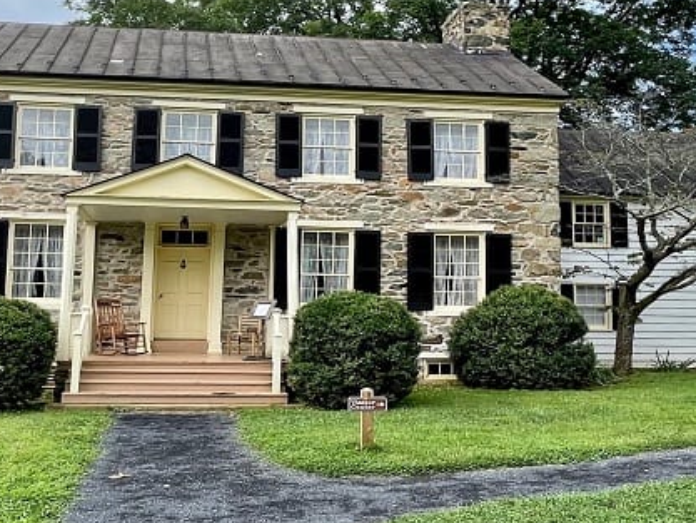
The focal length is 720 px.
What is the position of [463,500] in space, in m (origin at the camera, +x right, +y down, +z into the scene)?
(0.86, 1.80, 5.52)

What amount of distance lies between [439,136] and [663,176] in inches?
232

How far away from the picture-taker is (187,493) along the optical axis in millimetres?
5745

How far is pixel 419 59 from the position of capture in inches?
616

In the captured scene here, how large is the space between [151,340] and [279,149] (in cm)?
421

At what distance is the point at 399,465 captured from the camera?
6.54 meters

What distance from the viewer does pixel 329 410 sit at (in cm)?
1029

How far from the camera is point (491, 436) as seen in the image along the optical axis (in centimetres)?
786

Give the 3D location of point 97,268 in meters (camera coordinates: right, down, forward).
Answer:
(-4.53, 0.12, 12.69)

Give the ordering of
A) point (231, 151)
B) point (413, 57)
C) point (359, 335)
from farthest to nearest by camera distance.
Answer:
point (413, 57) → point (231, 151) → point (359, 335)

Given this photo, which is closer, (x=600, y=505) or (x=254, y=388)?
(x=600, y=505)

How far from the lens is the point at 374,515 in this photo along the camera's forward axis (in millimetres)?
5121

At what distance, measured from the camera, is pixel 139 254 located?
42.1 feet

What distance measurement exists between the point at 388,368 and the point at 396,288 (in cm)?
344

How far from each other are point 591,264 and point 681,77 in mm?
9894

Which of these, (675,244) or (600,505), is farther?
(675,244)

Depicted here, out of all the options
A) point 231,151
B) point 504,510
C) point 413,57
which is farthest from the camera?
point 413,57

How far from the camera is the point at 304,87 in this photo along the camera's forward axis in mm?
13374

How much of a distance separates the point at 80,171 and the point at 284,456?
7.92 meters

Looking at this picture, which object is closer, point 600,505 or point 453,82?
point 600,505

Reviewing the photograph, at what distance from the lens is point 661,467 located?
6.75 meters

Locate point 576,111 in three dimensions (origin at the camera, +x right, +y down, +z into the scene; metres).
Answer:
(6.58, -4.36, 21.33)

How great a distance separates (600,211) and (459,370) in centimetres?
635
